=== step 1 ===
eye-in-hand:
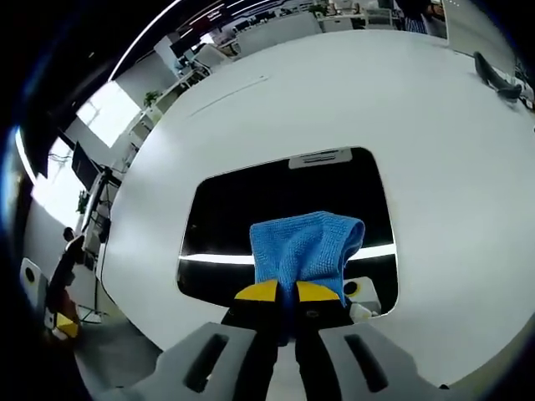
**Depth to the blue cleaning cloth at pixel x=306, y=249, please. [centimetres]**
10.8

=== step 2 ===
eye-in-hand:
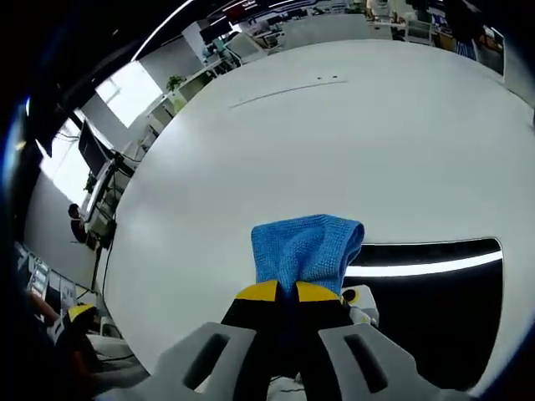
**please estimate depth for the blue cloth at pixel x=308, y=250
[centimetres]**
10.9

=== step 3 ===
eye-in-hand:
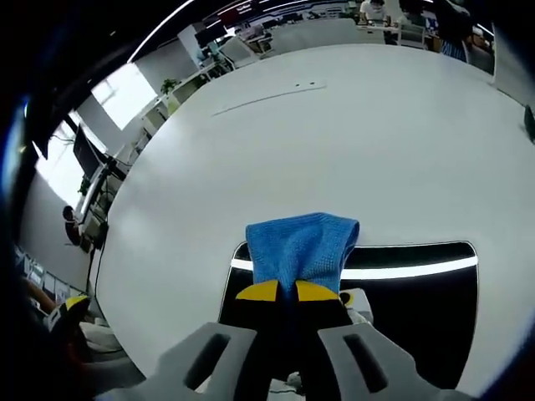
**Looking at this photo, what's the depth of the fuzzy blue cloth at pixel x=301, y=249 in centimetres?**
11.0

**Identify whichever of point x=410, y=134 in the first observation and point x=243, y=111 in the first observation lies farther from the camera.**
point x=243, y=111 in the first observation

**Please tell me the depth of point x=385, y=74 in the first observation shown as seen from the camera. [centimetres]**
22.4

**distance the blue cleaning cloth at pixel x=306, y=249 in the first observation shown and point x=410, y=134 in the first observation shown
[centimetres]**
18.7

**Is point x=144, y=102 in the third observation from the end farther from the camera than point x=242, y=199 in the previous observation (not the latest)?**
yes

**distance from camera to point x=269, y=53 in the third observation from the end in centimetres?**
53.1

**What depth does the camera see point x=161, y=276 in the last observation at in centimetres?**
18.1

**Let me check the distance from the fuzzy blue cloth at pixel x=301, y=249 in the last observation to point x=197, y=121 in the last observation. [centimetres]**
45.8

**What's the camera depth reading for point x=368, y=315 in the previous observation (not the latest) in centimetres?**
9.5

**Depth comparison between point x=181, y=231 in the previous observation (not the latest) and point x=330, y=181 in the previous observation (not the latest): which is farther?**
point x=181, y=231 in the previous observation (not the latest)

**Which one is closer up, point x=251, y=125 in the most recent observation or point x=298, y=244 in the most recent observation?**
point x=298, y=244 in the most recent observation

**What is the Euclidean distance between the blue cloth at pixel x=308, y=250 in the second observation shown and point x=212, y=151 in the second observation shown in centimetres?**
25.4

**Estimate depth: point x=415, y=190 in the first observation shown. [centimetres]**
13.0

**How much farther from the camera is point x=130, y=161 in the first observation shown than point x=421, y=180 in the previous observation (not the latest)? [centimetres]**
358.1

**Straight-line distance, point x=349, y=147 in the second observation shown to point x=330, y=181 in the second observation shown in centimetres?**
5.3

